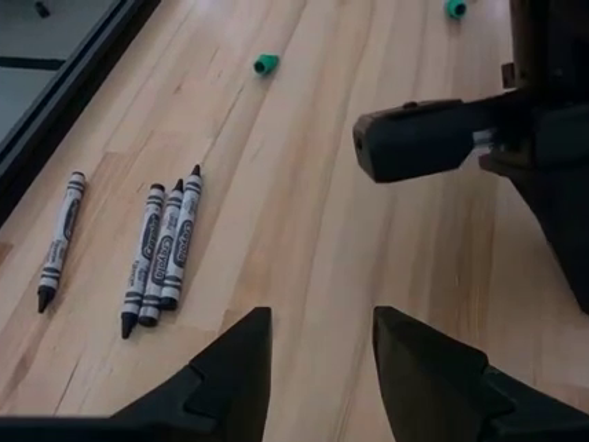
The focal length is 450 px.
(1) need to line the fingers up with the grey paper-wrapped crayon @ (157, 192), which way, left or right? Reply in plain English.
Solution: To center on the grey paper-wrapped crayon @ (157, 192), the arm must translate left.
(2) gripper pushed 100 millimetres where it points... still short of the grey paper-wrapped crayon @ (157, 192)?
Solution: Yes
